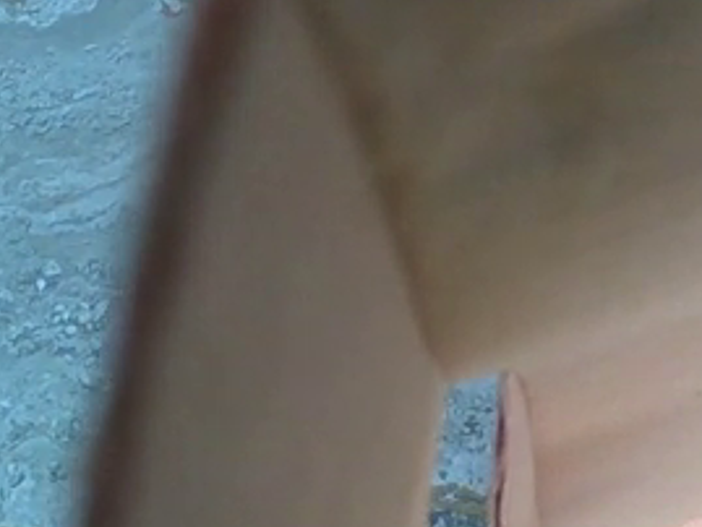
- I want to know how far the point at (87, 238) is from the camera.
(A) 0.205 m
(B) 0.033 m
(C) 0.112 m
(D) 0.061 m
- A
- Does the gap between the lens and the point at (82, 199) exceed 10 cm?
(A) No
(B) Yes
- B
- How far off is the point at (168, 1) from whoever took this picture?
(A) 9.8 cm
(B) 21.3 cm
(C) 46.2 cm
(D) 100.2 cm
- B
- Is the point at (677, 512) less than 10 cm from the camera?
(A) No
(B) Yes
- A
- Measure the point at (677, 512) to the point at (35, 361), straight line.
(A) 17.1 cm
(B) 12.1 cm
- B
